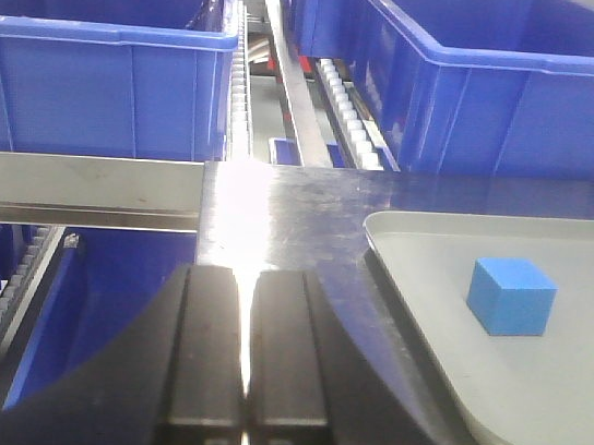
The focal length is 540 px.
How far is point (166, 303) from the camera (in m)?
0.102
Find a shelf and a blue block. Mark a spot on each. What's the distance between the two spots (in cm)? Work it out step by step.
Shelf: pixel (48, 185), depth: about 63.1 cm
Blue block: pixel (512, 295), depth: about 33.3 cm
Difference across the image: about 38.7 cm
Depth difference = 63.1 - 33.3 = 29.8 cm
Straight-line distance = sqrt(difference across the image^2 + depth difference^2) = sqrt(38.7^2 + 29.8^2) = 48.8 cm
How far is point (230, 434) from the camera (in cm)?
7.5
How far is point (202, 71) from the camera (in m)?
0.550
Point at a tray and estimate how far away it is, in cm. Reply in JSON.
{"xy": [408, 271], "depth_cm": 40.8}
